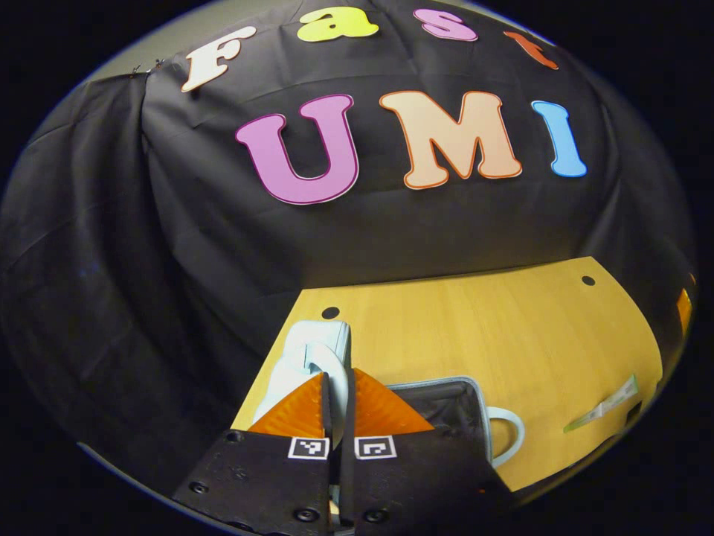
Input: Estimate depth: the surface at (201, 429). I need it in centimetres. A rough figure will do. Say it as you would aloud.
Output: Fifty-two centimetres.
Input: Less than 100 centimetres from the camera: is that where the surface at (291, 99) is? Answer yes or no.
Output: Yes.
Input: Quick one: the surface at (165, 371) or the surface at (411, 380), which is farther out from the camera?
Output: The surface at (165, 371).
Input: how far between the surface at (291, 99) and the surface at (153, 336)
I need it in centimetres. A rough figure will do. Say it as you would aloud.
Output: Eighty-five centimetres.
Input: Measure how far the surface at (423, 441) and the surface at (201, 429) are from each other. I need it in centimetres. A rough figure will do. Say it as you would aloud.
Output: Ninety-four centimetres.
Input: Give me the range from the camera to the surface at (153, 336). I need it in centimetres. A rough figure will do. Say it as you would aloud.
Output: Fifty centimetres.
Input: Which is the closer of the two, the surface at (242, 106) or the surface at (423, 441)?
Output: The surface at (423, 441).
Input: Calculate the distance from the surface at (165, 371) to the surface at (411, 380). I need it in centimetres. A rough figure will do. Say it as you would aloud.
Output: Seventy-three centimetres.
